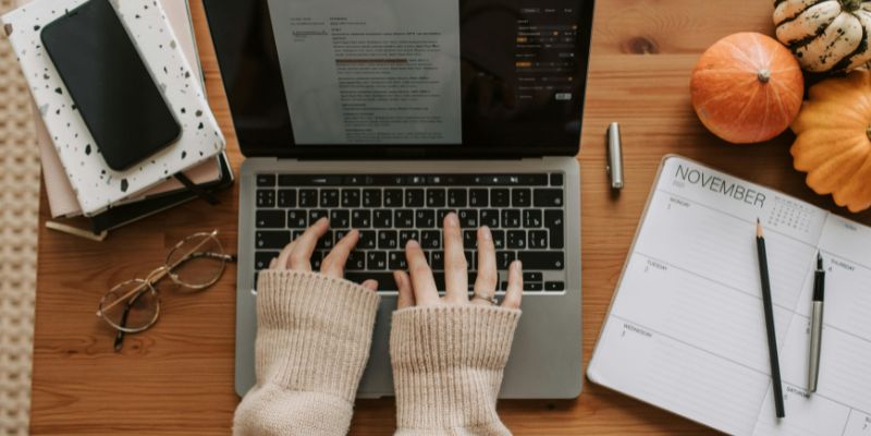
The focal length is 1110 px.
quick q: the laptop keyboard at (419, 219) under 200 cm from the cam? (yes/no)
Yes.
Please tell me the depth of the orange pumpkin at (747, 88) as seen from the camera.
Approx. 92 cm.
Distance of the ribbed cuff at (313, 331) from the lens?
Approx. 95 cm.
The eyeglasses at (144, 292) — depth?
Approx. 98 cm.
